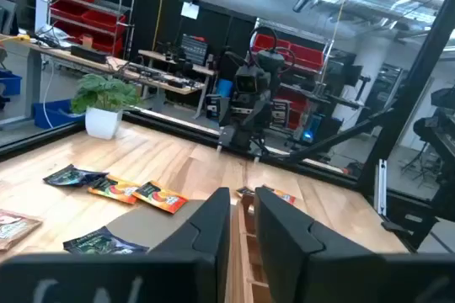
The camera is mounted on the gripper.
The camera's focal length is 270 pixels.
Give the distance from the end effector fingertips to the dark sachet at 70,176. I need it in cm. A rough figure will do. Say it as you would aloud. forty-one centimetres
